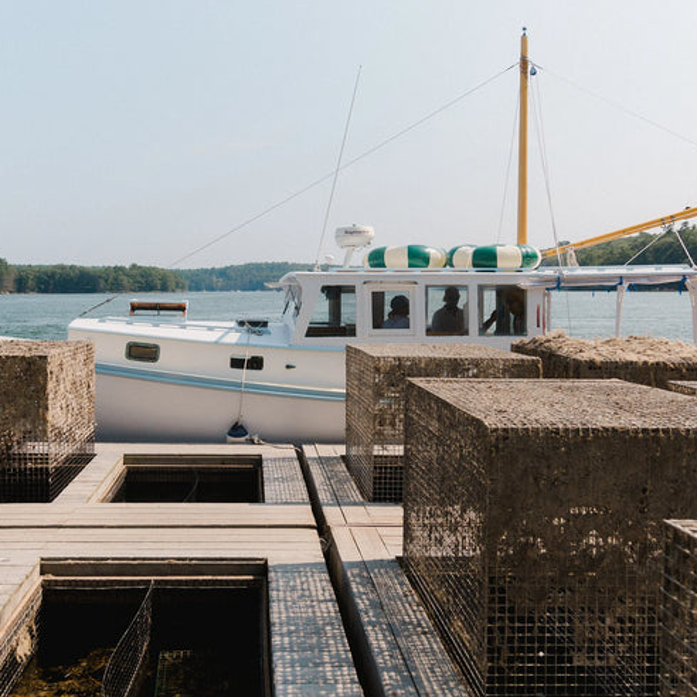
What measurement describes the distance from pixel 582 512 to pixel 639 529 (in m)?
0.23

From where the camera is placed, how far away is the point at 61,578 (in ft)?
15.2

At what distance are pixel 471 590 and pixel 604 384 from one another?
176 centimetres

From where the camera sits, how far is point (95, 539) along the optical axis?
5.09m

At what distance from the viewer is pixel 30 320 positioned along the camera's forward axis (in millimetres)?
54836

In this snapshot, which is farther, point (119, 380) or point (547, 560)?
point (119, 380)

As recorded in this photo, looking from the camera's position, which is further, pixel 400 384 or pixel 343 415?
pixel 343 415

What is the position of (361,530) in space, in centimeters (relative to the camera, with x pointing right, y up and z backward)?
(9, -117, -518)

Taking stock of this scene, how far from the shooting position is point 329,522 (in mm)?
5394

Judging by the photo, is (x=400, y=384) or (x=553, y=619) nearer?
(x=553, y=619)

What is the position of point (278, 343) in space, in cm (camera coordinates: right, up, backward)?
(-87, 6, -1009)

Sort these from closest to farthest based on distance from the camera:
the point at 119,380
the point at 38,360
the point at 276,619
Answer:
the point at 276,619 → the point at 38,360 → the point at 119,380

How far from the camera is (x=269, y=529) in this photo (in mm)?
5403

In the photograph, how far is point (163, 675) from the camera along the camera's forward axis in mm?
4613

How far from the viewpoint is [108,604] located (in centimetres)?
472

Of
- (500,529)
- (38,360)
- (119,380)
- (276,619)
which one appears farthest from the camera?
(119,380)

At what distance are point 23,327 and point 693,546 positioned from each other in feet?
150

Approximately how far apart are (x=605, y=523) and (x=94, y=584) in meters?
3.06

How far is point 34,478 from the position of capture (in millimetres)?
6200

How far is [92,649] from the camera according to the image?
4702 millimetres

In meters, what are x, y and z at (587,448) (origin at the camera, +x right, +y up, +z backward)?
(0.87, -0.36, -2.93)

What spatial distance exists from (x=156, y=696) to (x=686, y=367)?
426cm

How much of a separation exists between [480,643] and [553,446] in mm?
771
